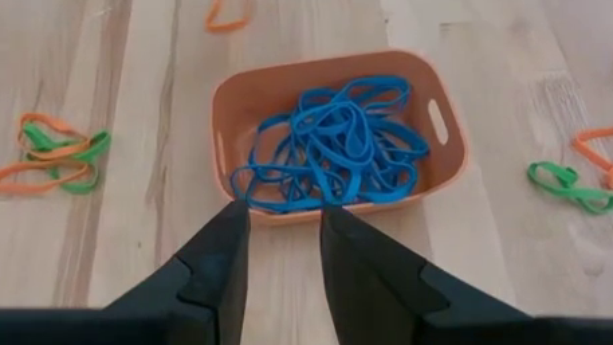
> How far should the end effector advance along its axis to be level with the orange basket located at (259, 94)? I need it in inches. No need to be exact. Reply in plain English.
I'd say 8 inches.
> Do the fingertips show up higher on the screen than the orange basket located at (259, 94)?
No.
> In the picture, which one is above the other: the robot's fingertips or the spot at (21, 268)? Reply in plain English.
The robot's fingertips appear above the spot at (21, 268) in the picture.
